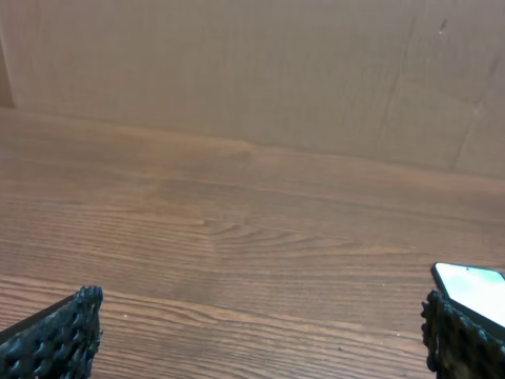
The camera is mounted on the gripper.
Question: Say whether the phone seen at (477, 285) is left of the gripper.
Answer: No

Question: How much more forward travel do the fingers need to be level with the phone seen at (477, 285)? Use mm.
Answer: Around 201 millimeters forward.

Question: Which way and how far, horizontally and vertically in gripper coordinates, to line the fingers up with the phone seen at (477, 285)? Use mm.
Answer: The gripper should go 218 millimeters right and 171 millimeters down.

